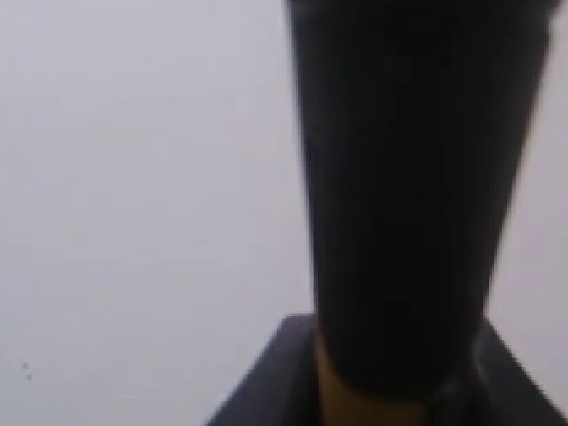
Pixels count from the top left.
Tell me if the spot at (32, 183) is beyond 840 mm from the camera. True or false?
false
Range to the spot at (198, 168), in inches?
around 17.9 in
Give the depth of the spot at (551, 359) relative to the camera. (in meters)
around 0.377 m
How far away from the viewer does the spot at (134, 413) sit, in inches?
around 17.6 in
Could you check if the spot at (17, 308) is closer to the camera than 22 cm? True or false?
false
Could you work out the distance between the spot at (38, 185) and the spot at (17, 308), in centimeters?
around 6.7 cm
